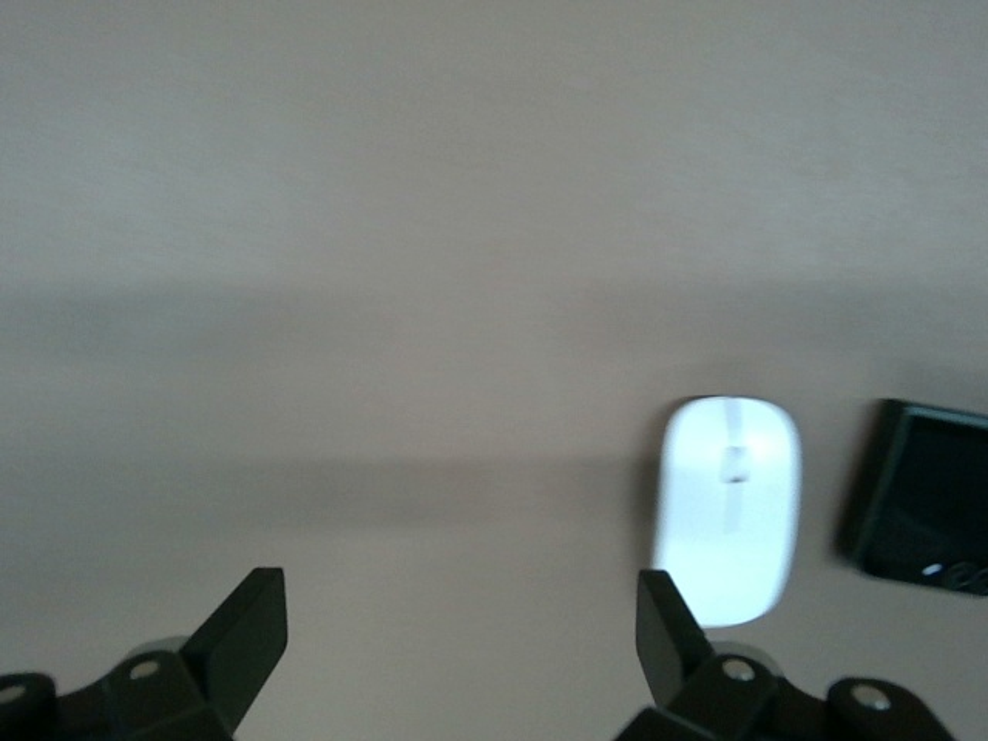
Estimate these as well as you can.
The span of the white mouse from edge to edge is 6.1 cm.
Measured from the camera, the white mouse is 25.9 cm away.
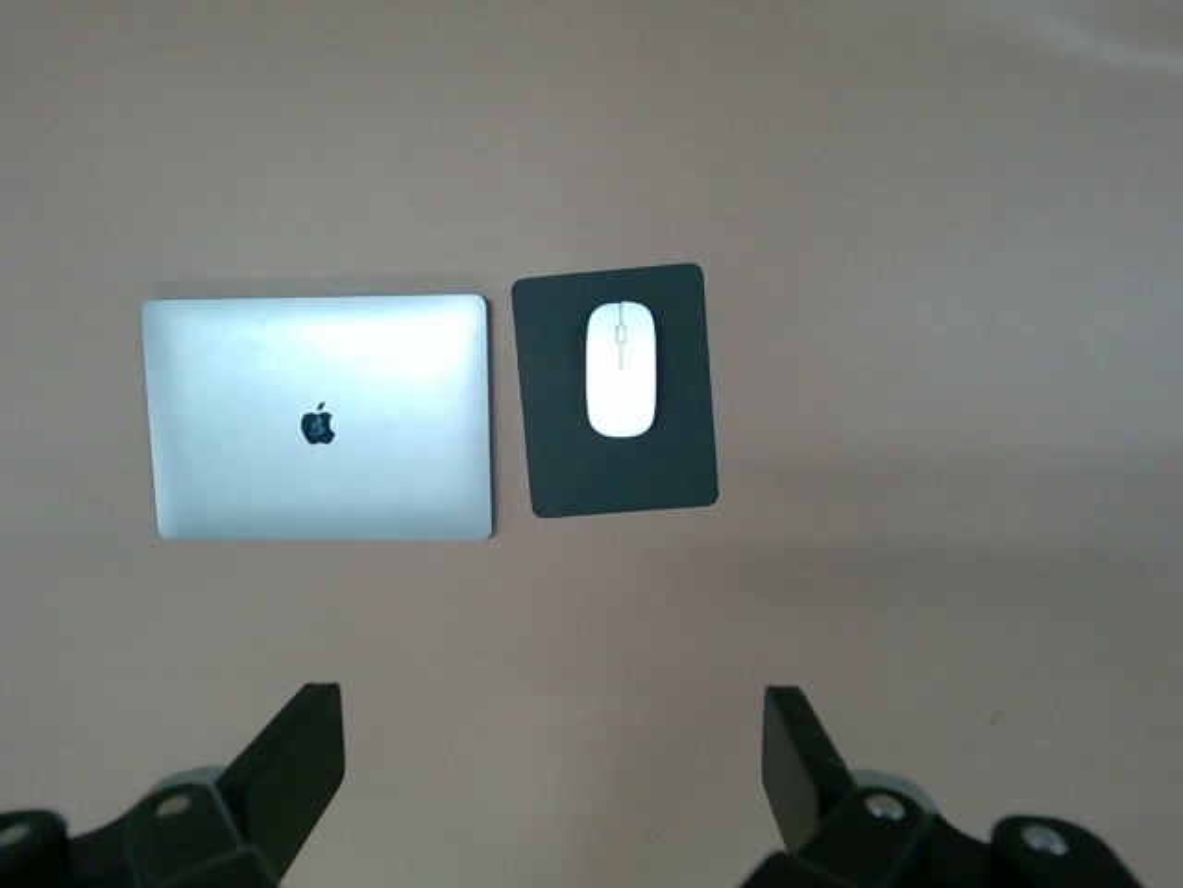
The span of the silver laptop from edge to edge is 21.0 cm.
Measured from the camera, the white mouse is 60.0 cm away.
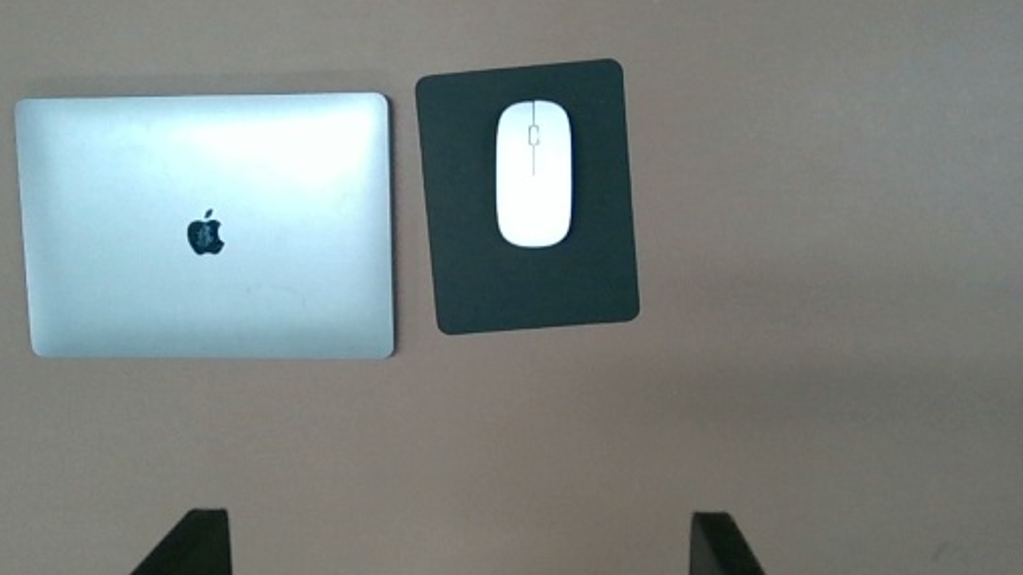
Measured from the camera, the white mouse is 60.7 cm away.
